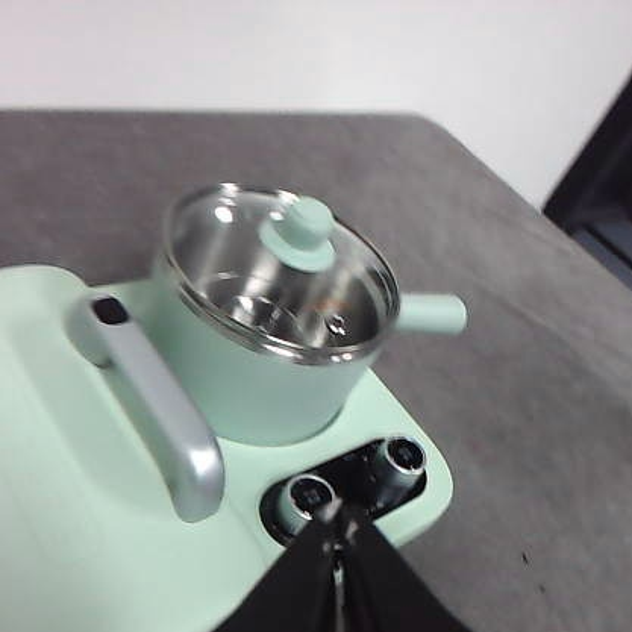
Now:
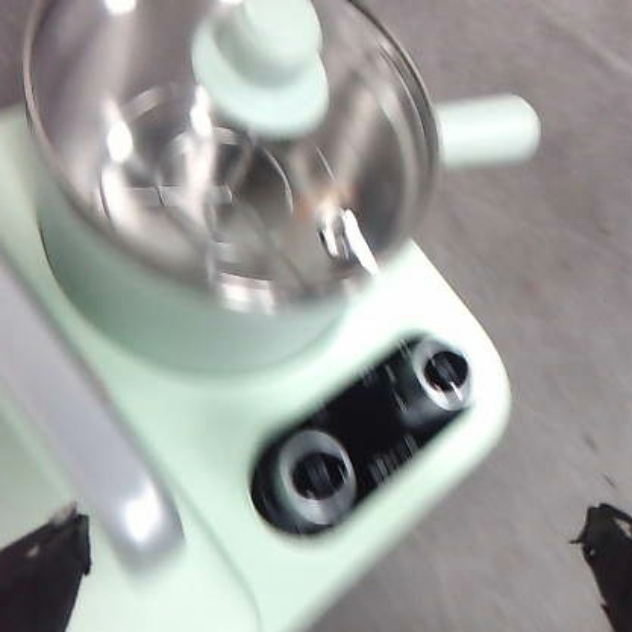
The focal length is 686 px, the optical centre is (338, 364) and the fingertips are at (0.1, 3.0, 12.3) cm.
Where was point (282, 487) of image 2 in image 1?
[284, 503]
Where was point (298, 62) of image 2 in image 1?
[321, 235]
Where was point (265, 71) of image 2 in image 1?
[302, 239]
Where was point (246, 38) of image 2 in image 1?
[294, 219]
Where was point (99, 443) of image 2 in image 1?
[183, 414]
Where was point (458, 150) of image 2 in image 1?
[412, 318]
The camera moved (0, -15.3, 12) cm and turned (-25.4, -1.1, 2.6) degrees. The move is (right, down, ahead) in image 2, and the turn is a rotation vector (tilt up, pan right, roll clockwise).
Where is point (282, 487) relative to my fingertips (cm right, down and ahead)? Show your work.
Same point in image 1: (284, 503)
Lens distortion: small
Without the rotation = (284, 503) rotated by (25.4, 1.1, -2.6) degrees = (296, 196)
Parallax in y = 196 − 487 = -291 px
Pixels from centre = 196 − 364 = -168 px
Depth = (focal length × move down − pixels from centre × move ahead) ÷ parallax = (686 × (-15.3) − (-168) × 12) ÷ (-291) = (-10495.8 − (-2016)) ÷ (-291) = -8479.8 ÷ (-291) = 29.1 cm
Right of the camera = (x − centre x) × depth ÷ focal length = (282 − 338) × 29.1 ÷ 686 = -2.4 cm
Down from the camera = (y − centre y) × depth ÷ focal length = (487 − 364) × 29.1 ÷ 686 = 5.2 cm
From the fingertips = (right, down, depth) − fingertips = (-2.4, 5.2, 29.1) − (0.1, 3.0, 12.3) = (-2.5, 2.2, 16.8) cm
Between the fingers? no
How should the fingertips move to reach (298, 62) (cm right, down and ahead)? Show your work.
Same point in image 1: (321, 235)
Lens distortion: small
Without the rotation = (321, 235) rotated by (25.4, 1.1, -2.6) degrees = (317, -134)
Parallax in y = -134 − 62 = -196 px
Pixels from centre = -134 − 364 = -498 px
Depth = (focal length × move down − pixels from centre × move ahead) ÷ parallax = (686 × (-15.3) − (-498) × 12) ÷ (-196) = (-10495.8 − (-5976)) ÷ (-196) = -4519.8 ÷ (-196) = 23.1 cm
Right of the camera = (x − centre x) × depth ÷ focal length = (298 − 338) × 23.1 ÷ 686 = -1.3 cm
Down from the camera = (y − centre y) × depth ÷ focal length = (62 − 364) × 23.1 ÷ 686 = -10.2 cm
From the fingertips = (right, down, depth) − fingertips = (-1.3, -10.2, 23.1) − (0.1, 3.0, 12.3) = (-1.4, -13.2, 10.8) cm
Between the fingers? no
